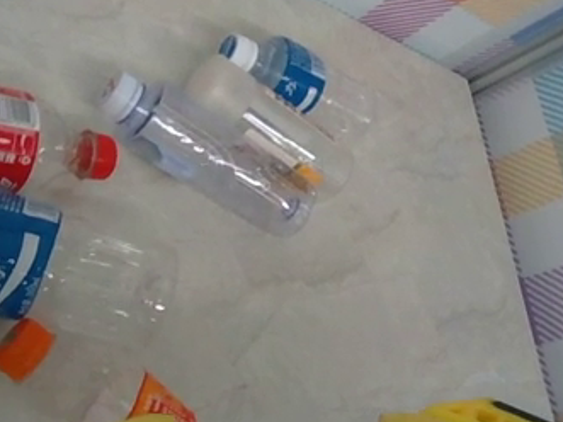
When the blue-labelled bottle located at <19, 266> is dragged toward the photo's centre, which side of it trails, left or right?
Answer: left
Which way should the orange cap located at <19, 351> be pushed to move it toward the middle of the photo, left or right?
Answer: right
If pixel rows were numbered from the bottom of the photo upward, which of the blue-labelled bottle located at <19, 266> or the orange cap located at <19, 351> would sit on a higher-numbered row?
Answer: the blue-labelled bottle
